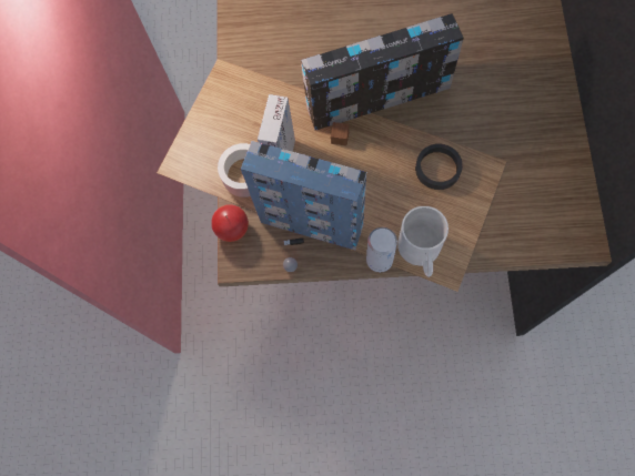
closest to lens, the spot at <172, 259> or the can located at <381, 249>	can located at <381, 249>
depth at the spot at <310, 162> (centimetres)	115
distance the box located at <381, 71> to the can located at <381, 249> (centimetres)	35
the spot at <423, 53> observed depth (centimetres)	132
